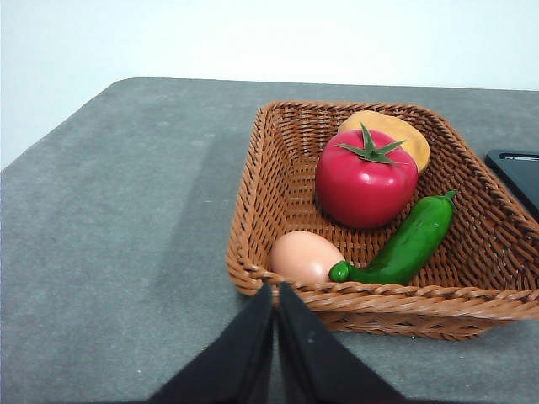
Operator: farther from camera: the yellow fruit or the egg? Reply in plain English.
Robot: The yellow fruit is the farther one.
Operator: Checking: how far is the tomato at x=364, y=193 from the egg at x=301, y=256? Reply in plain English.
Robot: They're about 7.7 cm apart.
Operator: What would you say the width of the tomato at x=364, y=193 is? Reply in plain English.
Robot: Approximately 7.7 cm.
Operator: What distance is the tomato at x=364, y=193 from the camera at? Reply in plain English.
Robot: Roughly 28.6 cm.
